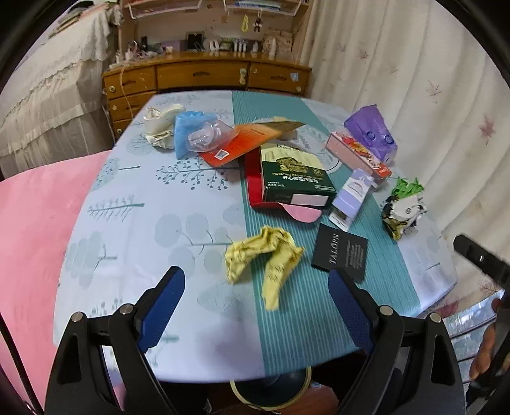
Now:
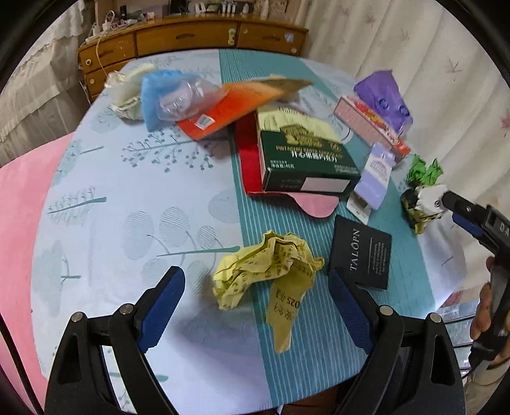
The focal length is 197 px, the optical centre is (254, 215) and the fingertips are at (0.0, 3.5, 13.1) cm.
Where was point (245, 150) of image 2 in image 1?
[251, 176]
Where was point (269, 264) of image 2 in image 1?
[262, 244]
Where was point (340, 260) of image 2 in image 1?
[321, 256]
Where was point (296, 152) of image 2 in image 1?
[287, 176]
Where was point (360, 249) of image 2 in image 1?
[339, 248]
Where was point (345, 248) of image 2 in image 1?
[326, 247]
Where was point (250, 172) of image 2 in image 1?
[254, 191]
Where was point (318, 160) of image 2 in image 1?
[303, 181]
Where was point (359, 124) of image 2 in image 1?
[345, 155]
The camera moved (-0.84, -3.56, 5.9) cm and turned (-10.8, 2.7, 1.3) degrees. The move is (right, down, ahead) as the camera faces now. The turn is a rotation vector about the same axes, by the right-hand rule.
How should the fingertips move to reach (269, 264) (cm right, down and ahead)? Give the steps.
Same point in image 1: (262, 244)
Lens distortion: small
Corrected for the turn = (262, 244) rotated by (10.8, -2.7, -1.3) degrees = (253, 207)
Parallax in y = 207 - 264 = -57 px
Pixels from centre = 207 - 215 = -8 px
Depth = (focal length × move down - pixels from centre × move ahead) / parallax = (197 × (-3.56) - (-8) × 5.9) / (-57) = (-701.32 - (-47.2)) / (-57) = -654.12 / (-57) = 11.5 cm
Right of the camera = (x - centre x) × depth / focal length = (269 - 254) × 11.5 / 197 = 0.9 cm
Down from the camera = (y - centre y) × depth / focal length = (264 - 215) × 11.5 / 197 = 2.9 cm
Offset = (right, down, depth) - fingertips = (0.9, 2.9, 11.5) - (0.0, 3.5, 13.1) = (0.9, -0.6, -1.6) cm
Between the fingers? yes
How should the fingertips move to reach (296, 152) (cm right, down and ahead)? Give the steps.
Same point in image 1: (287, 176)
Lens distortion: too large to triangulate
Depth ≈ 15.2 cm
Right of the camera ≈ 3.5 cm
Down from the camera ≈ -5.2 cm
Offset = (right, down, depth) - fingertips = (3.5, -5.2, 15.2) - (0.0, 3.5, 13.1) = (3.5, -8.7, 2.1) cm
Between the fingers? no
